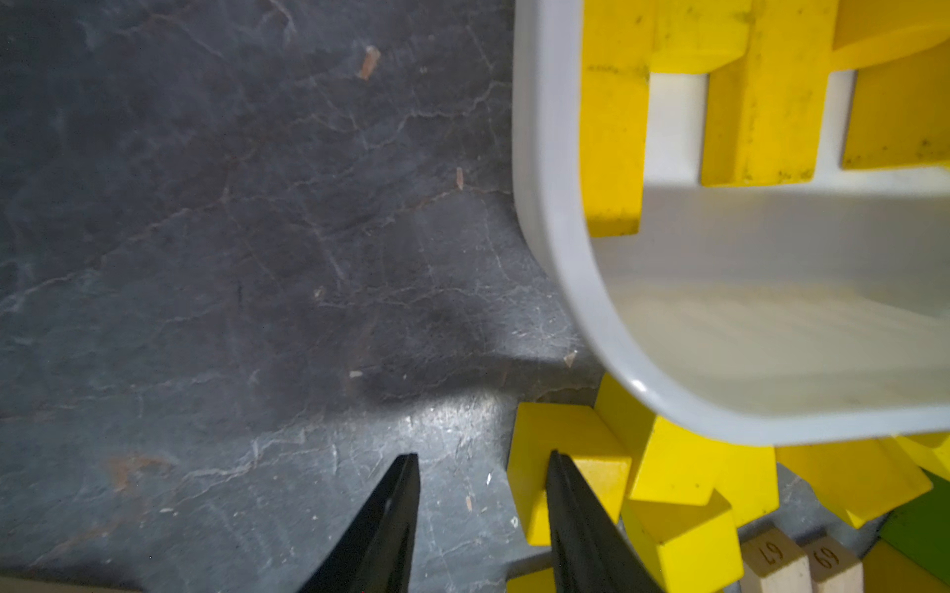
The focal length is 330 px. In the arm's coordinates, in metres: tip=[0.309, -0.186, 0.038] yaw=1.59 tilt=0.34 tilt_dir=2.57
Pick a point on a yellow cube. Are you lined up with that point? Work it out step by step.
Yellow cube: at (560, 441)
Spot straight below the gripper: (465, 422)
Offset right in the image ≈ 0.027 m
Offset up in the image ≈ 0.002 m
Image right, in the arm's axes = (cos(yaw), sin(yaw)) = (cos(1.59), sin(1.59)) = (-0.019, 1.000)
Image up, in the arm's axes = (-sin(yaw), cos(yaw)) = (-1.000, -0.019)
Move = offset right × image right + offset up × image up = 0.027 × (-0.019, 1.000) + 0.002 × (-1.000, -0.019) = (-0.003, 0.027) m
New position = tip + move = (0.309, -0.186) + (-0.003, 0.027) = (0.306, -0.159) m
Distance to move = √((-0.003)² + 0.027²) = 0.027 m
Lined up (within 0.02 m)? 0.027 ≥ 0.02, so no
